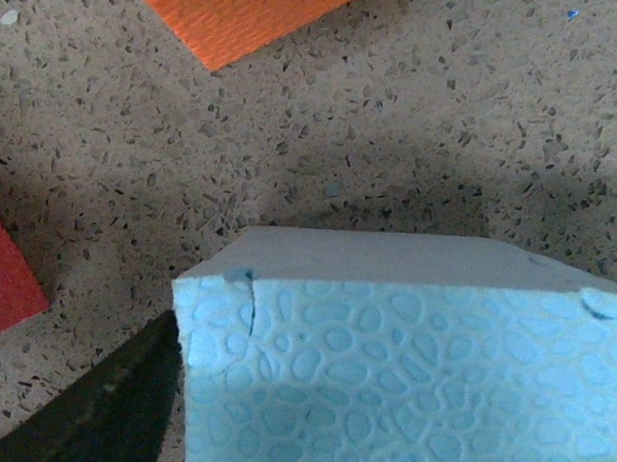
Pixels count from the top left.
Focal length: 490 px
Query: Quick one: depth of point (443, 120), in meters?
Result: Roughly 0.118 meters.
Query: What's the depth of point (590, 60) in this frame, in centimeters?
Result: The depth is 11.7 centimeters.
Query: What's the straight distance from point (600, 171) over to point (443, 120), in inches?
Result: Estimated: 1.6 inches.
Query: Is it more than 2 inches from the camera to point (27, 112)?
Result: Yes.
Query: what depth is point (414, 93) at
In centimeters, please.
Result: 11.8 centimeters or so.
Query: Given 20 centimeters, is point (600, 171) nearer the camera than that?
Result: Yes.
